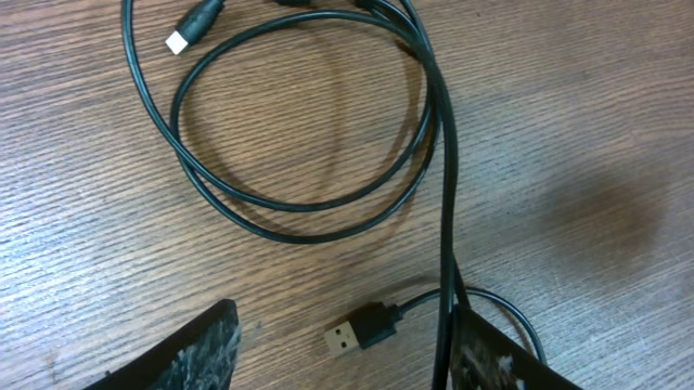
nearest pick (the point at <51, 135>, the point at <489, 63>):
point at <51, 135>
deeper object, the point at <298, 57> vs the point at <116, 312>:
point at <298, 57>
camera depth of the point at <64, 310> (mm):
132
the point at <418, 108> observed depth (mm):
171
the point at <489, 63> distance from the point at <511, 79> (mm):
15
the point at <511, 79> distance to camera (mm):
184
